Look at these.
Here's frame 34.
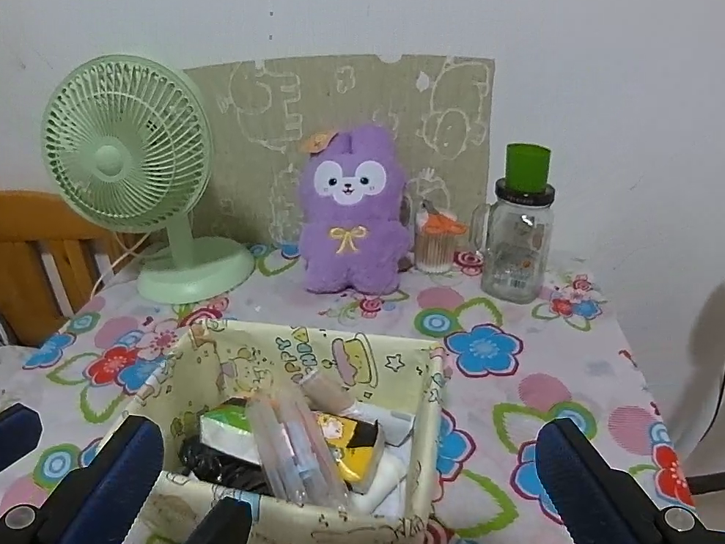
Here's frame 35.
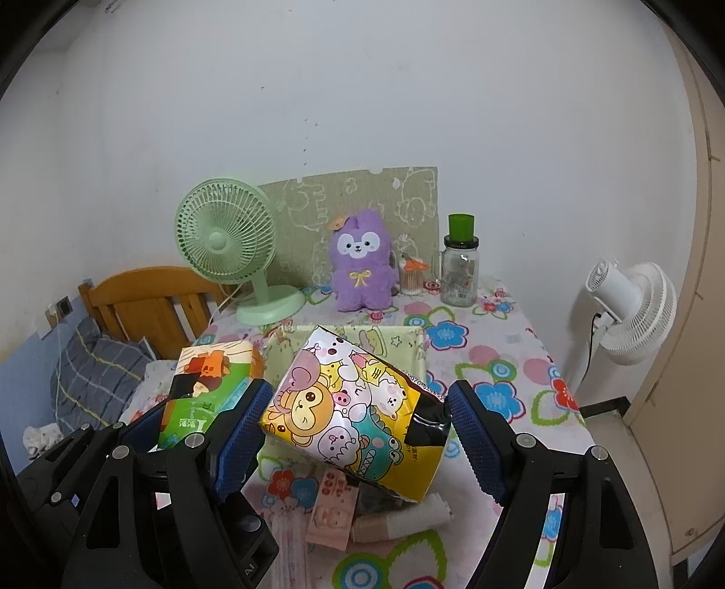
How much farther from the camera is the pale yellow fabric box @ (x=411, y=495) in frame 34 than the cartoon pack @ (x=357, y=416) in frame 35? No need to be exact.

0.12 m

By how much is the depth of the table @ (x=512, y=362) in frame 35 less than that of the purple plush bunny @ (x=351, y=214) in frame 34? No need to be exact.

0.14 m

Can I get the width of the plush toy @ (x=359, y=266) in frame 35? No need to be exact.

0.13 m

